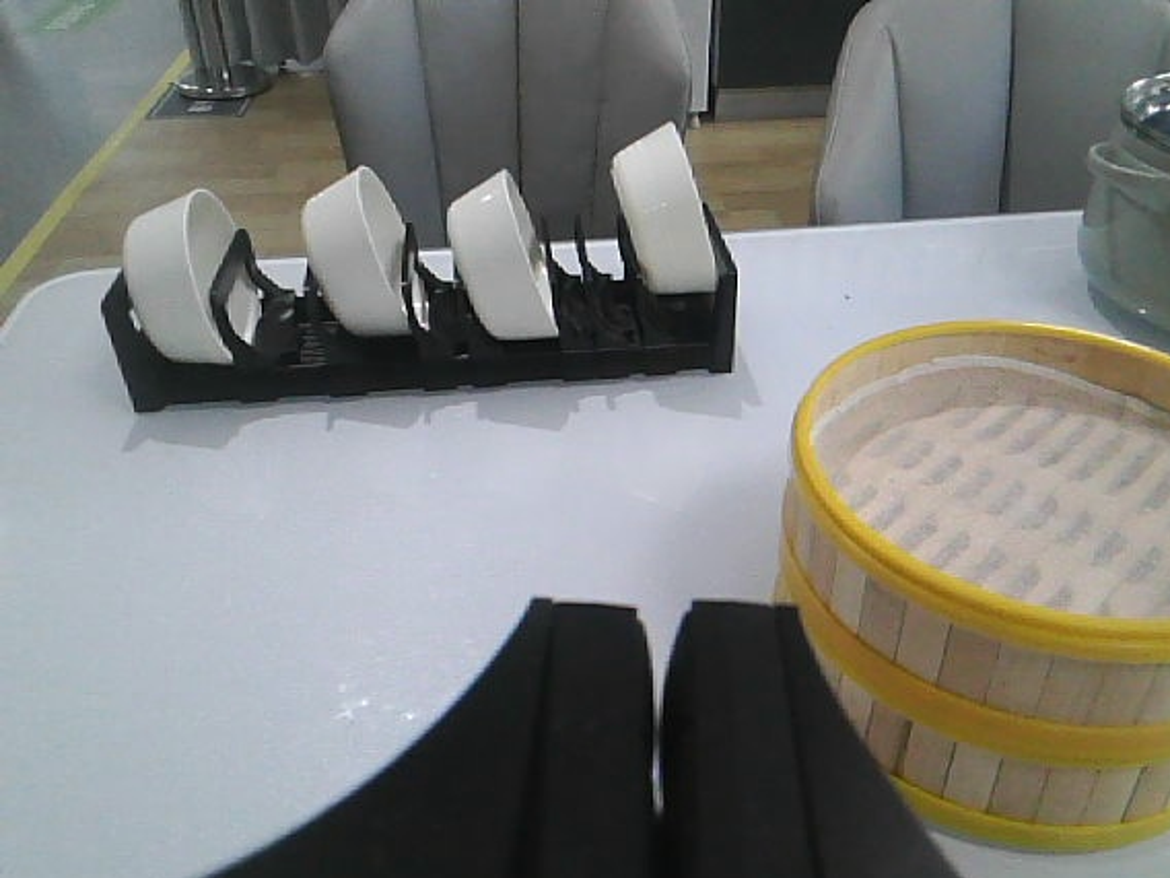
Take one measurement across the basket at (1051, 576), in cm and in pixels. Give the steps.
Real span ≈ 24.6 cm
Edges: (1015, 846), (1076, 330)
Span in the image = √((1076 − 1015)² + (846 − 330)²) = 520 px
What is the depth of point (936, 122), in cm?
102.7
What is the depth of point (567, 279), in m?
0.76
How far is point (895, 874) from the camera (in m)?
0.07
